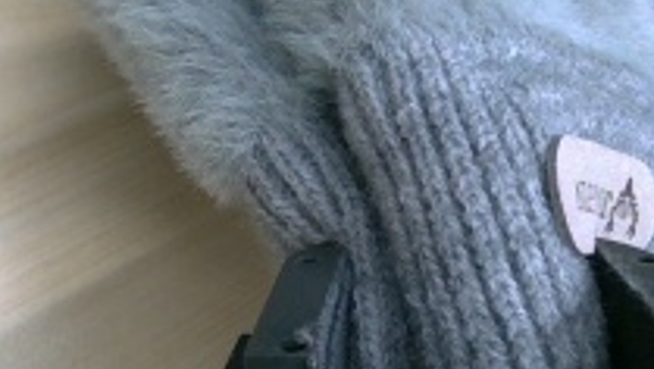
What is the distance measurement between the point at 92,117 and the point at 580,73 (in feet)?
0.432

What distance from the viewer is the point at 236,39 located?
0.407ft

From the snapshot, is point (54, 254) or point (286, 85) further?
point (54, 254)

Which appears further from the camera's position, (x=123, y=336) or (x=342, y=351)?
(x=123, y=336)

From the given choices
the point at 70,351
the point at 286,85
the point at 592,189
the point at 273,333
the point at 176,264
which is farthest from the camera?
the point at 176,264

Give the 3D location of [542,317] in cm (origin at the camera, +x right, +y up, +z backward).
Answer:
(2.8, -1.7, -8.6)

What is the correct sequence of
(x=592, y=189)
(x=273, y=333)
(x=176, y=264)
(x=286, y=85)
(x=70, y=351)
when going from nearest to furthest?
1. (x=273, y=333)
2. (x=592, y=189)
3. (x=286, y=85)
4. (x=70, y=351)
5. (x=176, y=264)

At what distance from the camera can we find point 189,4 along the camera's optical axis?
126 mm

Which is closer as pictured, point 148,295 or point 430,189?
point 430,189

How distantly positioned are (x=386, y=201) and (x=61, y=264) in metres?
0.105

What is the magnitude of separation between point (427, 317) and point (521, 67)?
4.7cm

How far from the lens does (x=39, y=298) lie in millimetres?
165

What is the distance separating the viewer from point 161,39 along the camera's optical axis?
4.96 inches

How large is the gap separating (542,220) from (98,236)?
0.404ft

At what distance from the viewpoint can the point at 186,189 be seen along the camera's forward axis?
19.6 cm

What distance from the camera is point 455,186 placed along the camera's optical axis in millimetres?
94

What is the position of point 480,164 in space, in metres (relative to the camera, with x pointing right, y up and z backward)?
(0.022, 0.003, -0.095)

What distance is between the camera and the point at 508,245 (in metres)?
0.090

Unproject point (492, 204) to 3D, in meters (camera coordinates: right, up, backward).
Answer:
(0.023, -0.003, -0.092)

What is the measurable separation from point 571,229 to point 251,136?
54 millimetres

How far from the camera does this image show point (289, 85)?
11.9 cm

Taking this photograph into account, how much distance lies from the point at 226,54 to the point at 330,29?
0.78 inches

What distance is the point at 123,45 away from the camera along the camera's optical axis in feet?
0.433
